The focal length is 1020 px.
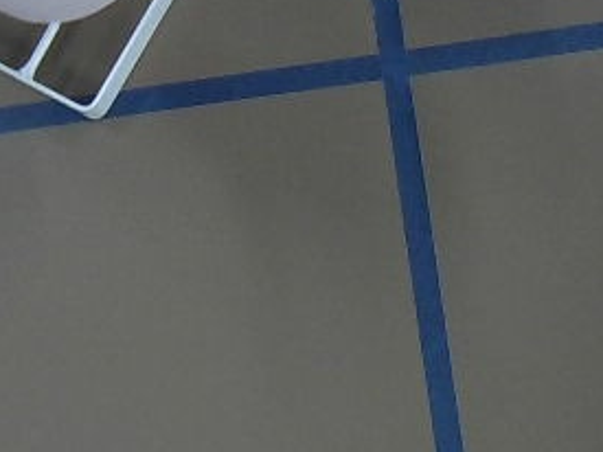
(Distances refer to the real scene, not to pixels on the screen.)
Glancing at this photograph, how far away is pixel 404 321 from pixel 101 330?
0.361 feet

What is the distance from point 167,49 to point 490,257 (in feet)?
0.46

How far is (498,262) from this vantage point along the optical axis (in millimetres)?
366

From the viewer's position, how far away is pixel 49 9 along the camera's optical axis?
0.967 ft

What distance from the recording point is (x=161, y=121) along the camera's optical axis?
381 mm

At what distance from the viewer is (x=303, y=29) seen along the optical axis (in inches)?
15.00

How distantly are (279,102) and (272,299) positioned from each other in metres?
0.07

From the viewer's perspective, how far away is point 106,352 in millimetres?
372

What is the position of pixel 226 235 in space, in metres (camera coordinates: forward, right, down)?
(0.374, -0.027, 0.004)

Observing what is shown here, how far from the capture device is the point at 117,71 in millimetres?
379

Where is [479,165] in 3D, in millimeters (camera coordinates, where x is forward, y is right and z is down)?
(371, 65, -22)

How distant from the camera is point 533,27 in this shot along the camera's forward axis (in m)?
0.38

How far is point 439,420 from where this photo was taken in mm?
361

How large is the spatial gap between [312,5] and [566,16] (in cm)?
9.3

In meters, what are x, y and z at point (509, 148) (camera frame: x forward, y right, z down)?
(0.371, 0.076, -0.028)

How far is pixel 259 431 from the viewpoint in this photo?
36.5 cm

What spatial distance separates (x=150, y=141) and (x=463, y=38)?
0.12 m

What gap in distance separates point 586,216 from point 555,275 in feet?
0.08
